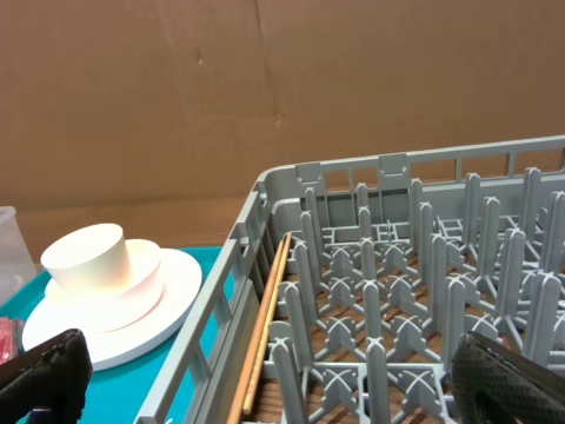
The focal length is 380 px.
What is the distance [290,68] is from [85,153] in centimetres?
42.8

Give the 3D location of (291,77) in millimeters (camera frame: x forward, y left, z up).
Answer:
(568, -13, 201)

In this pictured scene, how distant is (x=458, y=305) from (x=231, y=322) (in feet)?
0.524

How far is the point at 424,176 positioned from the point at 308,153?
208 millimetres

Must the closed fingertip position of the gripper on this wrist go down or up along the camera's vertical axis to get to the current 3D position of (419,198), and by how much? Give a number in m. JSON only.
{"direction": "up", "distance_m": 0.049}

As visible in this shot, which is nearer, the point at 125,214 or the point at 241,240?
the point at 241,240

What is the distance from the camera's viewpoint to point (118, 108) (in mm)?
653

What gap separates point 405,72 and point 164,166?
16.93 inches

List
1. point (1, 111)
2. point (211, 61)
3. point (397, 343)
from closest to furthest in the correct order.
1. point (397, 343)
2. point (211, 61)
3. point (1, 111)

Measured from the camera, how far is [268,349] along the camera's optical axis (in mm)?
321

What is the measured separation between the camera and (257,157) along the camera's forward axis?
63.9 cm

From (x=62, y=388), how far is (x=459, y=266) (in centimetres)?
37.4

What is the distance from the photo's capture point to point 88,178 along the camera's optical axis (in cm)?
74.0

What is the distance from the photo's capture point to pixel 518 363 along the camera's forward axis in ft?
0.246

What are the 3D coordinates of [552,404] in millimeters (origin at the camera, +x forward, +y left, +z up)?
(64, -45, -32)

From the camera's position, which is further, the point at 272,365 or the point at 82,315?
the point at 82,315

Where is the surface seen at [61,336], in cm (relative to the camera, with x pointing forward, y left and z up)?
(8.6, 5.1, -2.9)

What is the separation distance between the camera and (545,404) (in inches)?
2.60

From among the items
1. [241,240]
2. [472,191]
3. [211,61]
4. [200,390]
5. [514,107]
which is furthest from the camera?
[211,61]

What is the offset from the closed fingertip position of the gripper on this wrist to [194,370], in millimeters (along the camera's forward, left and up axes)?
(137, 50, -63)

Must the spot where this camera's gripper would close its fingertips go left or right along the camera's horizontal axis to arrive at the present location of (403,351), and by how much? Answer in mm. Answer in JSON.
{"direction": "right", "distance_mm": 97}

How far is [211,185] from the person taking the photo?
68.2 cm

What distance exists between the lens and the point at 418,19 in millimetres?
501

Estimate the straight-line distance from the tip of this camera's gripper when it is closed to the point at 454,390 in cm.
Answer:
4.8

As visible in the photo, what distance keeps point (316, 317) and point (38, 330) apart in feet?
0.928

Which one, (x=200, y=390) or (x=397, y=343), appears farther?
(x=397, y=343)

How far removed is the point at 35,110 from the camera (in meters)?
0.696
